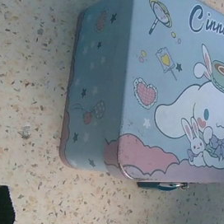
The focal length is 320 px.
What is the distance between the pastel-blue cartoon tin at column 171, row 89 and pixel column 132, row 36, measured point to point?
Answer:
0.043 m
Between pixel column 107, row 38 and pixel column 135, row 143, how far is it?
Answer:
0.072 m
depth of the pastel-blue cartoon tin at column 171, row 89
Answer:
0.202 m
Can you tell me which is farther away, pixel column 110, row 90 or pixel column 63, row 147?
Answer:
Pixel column 63, row 147
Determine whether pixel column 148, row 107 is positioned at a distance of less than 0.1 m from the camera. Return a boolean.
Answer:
False
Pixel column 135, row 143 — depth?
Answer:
0.183 m
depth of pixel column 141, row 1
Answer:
0.191 m
